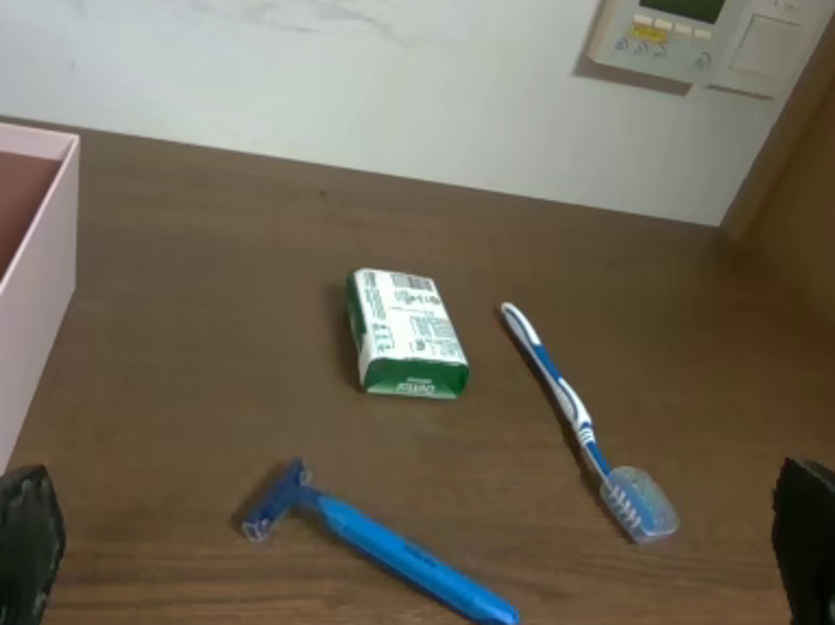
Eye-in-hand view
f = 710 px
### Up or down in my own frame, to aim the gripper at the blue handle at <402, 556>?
It's down.

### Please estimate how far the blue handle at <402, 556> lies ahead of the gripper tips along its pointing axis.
Around 13.4cm forward.

